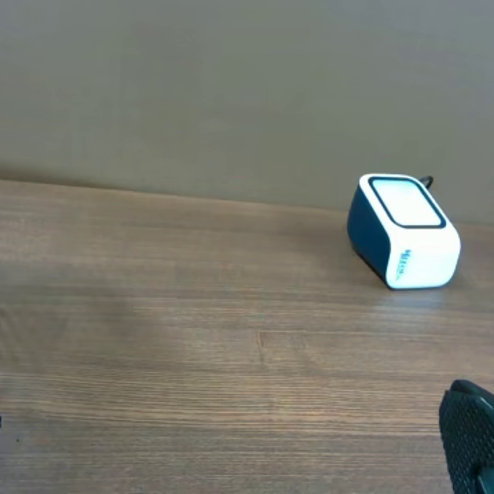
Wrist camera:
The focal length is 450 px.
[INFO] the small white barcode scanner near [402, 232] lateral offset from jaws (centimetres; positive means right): +18.5
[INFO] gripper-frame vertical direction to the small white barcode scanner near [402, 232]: down
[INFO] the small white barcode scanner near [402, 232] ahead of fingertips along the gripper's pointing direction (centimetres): 34.7
